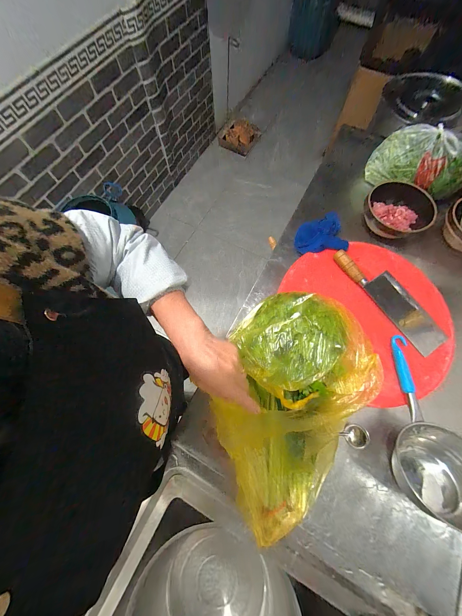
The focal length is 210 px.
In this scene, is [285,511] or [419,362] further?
[419,362]

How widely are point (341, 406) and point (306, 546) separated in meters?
0.330

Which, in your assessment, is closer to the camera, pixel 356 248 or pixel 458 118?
pixel 356 248

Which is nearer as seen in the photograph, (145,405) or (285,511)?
(145,405)

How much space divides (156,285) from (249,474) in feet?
1.246

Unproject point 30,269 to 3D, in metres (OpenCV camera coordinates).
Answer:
(-0.173, -0.033, 0.184)

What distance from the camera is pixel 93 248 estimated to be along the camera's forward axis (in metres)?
0.287

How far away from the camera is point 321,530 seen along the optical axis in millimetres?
423

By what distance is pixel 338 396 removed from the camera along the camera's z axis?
34.4 centimetres

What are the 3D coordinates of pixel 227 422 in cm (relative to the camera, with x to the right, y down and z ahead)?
(-0.7, 20.6, 38.5)

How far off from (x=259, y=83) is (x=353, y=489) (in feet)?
6.805

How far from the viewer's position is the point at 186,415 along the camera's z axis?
1.685ft

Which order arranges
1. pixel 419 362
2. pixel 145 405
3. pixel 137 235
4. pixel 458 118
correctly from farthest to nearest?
pixel 458 118 → pixel 419 362 → pixel 137 235 → pixel 145 405

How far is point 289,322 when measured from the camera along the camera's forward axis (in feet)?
1.082

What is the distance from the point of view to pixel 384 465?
45.4cm

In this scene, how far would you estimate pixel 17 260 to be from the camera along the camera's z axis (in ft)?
0.582

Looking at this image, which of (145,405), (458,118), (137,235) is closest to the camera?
(145,405)

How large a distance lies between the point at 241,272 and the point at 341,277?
37.63 inches

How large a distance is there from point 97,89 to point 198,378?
141.7cm

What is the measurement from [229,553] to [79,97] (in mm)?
1715

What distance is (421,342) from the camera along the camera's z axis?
1.577 ft

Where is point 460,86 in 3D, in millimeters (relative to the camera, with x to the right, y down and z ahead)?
(1072, -1031, 1000)

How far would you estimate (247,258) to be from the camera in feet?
4.873
